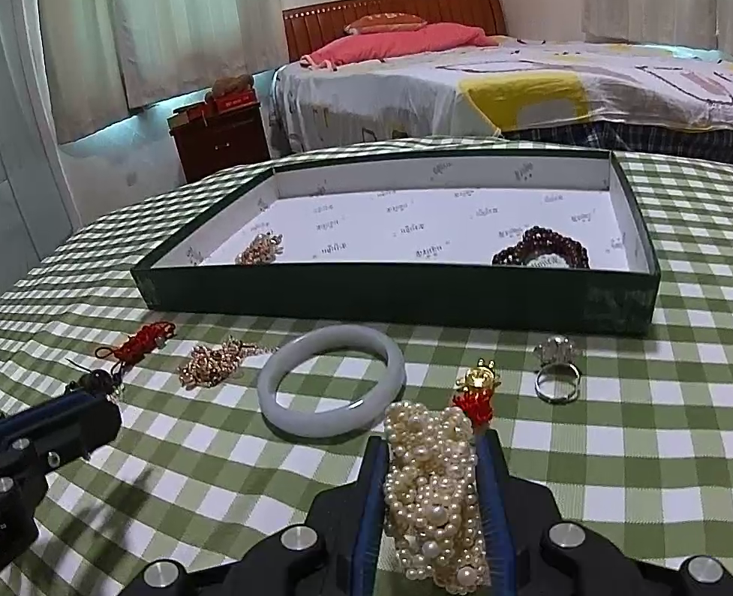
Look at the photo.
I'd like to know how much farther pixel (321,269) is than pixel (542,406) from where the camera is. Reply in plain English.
The depth of pixel (321,269) exceeds that of pixel (542,406) by 6.7 cm.
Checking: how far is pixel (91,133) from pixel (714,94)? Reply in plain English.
A straight line from pixel (91,133) to pixel (714,94) would be 273.0 cm long.
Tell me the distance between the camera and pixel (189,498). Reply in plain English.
The scene depth at pixel (189,498) is 17.0 cm.
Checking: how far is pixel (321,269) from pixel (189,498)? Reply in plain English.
Measured point to point, pixel (321,269) and pixel (189,498) are 13.1 cm apart.
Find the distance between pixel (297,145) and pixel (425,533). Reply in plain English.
The vector from pixel (297,145) to pixel (425,533) has a length of 208.1 cm.
